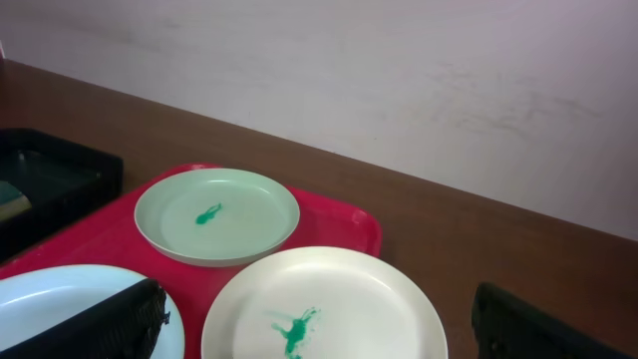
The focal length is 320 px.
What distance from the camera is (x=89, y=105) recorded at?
25.65 inches

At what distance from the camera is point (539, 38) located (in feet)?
1.546

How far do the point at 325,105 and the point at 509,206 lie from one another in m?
0.381

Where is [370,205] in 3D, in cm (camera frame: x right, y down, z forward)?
(8.3, 4.2, 49.3)

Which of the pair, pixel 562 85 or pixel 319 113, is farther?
pixel 319 113

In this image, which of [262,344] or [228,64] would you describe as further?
[228,64]

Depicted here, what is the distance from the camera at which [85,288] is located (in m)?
0.275

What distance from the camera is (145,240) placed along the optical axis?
34.3 centimetres

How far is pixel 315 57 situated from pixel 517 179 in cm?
41.8

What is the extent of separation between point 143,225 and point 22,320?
12.2 centimetres

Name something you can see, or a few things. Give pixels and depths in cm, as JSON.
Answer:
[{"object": "white plate", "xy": [329, 298], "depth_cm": 31.1}]

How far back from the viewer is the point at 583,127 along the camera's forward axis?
49.7 cm

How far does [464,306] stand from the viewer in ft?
1.125

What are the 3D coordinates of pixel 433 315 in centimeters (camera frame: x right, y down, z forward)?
(10.4, 12.2, 28.6)

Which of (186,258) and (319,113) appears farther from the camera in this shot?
(319,113)

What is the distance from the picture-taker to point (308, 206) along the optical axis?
1.490 ft

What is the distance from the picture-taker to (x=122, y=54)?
71.6 cm

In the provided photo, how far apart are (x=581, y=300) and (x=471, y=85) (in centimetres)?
33.6
